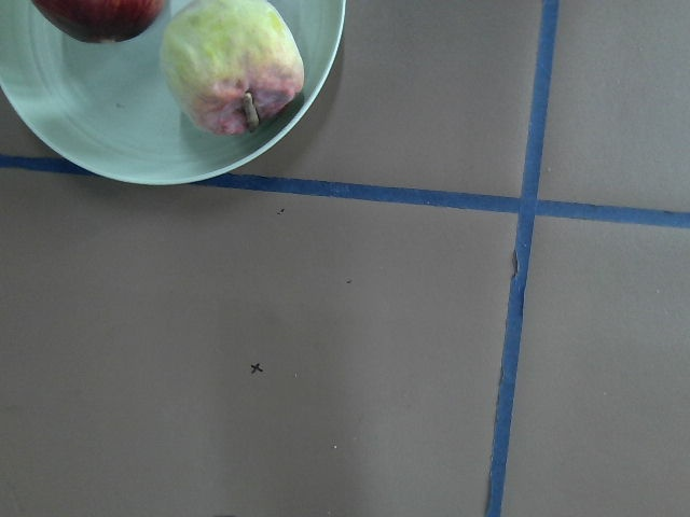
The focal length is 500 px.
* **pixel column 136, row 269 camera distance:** 339 mm
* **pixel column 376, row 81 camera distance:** 326 mm
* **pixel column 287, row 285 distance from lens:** 334 mm
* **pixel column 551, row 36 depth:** 319 mm
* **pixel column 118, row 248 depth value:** 339 mm
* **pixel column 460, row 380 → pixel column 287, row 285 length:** 131 mm
